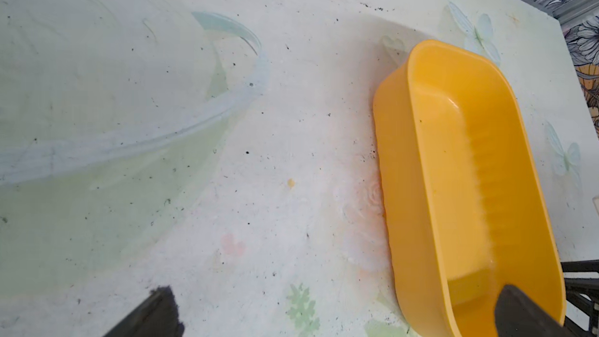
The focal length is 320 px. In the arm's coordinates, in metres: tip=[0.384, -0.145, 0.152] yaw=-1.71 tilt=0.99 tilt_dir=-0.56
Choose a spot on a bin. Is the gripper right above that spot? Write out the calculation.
Bin: pixel (464, 169)
Where the gripper would land: (218, 291)
Gap right in the image ≈ 0.254 m
Gap up in the image ≈ 0.107 m
Image right, in the arm's axes = (cos(yaw), sin(yaw)) = (cos(-1.71), sin(-1.71)) = (-0.139, -0.990)
Image up, in the arm's axes = (-sin(yaw), cos(yaw)) = (0.990, -0.139)
Move = gap right × image right + gap up × image up = 0.254 × (-0.139, -0.990) + 0.107 × (0.990, -0.139) = (0.071, -0.266) m
New position = tip + move = (0.384, -0.145) + (0.071, -0.266) = (0.455, -0.411) m
Distance to move = √(0.071² + (-0.266)²) = 0.275 m
Lined up (within 0.02 m)? 0.275 ≥ 0.02, so no
